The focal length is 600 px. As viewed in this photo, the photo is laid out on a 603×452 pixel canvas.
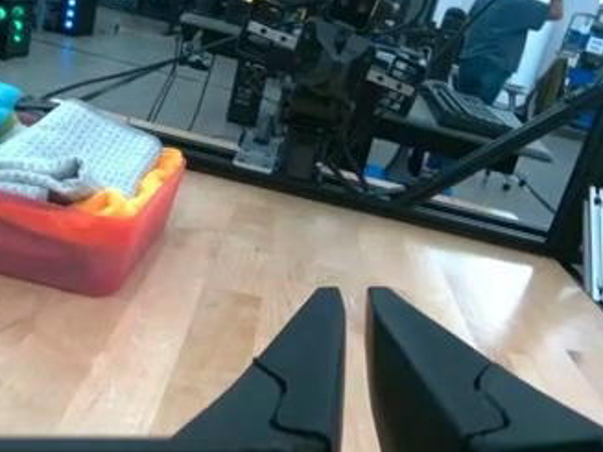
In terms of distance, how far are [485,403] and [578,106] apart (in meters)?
0.749

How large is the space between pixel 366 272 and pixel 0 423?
366 millimetres

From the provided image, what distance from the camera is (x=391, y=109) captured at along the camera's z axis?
23.92 inches

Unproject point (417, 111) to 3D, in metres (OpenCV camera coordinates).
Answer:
(0.240, -0.237, 1.229)

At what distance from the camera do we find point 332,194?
30.17 inches

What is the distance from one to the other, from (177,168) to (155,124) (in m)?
0.376

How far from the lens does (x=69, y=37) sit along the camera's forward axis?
5122 mm

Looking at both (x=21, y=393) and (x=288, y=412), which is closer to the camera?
(x=288, y=412)

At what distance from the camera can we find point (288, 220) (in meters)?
0.674

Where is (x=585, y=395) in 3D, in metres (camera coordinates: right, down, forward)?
(0.227, 0.136, 0.478)

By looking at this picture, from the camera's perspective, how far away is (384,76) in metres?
0.593

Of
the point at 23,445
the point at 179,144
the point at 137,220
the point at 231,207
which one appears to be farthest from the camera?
the point at 179,144

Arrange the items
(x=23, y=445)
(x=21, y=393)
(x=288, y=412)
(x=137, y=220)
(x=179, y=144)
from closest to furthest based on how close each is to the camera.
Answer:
(x=23, y=445)
(x=288, y=412)
(x=21, y=393)
(x=137, y=220)
(x=179, y=144)

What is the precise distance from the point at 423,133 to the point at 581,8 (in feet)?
12.137

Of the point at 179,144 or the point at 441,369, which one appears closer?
the point at 441,369

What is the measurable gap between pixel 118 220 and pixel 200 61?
970 millimetres

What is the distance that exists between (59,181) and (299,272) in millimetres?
233

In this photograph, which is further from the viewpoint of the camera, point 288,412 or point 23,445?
point 288,412

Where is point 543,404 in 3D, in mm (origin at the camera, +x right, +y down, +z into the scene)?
(26, 19, 65)

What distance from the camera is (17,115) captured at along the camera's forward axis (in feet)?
1.839

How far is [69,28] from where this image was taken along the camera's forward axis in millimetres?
4735

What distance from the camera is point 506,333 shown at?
54.9 centimetres

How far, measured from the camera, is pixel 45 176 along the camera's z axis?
411 mm
